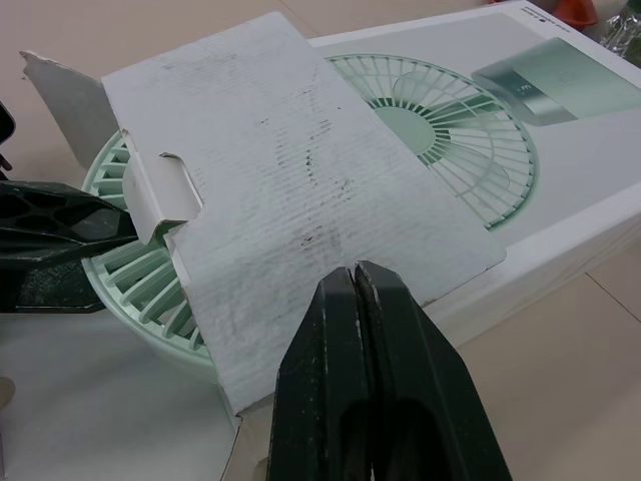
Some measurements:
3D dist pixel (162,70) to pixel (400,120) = 89mm
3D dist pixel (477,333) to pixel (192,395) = 117mm
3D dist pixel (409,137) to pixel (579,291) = 133mm
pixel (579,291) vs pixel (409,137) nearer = Pixel (409,137)
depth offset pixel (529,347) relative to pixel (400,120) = 34mm
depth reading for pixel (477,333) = 158mm
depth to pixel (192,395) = 152mm
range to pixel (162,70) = 141mm
